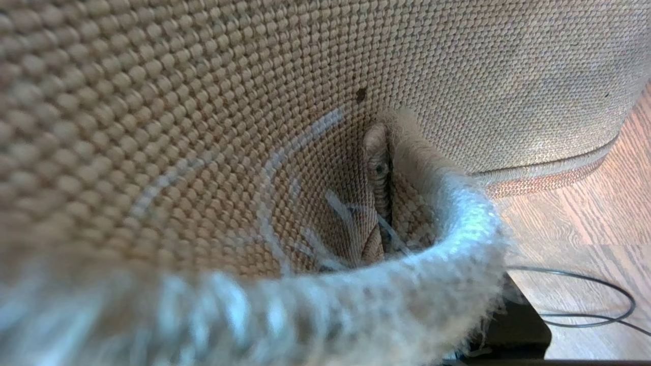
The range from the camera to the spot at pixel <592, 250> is 53.2 centimetres.
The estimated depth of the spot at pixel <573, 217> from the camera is 49.5 centimetres.
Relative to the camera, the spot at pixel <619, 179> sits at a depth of 40.1 centimetres.
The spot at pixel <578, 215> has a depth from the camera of 48.7 centimetres.
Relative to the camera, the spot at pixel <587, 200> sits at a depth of 45.4 centimetres.
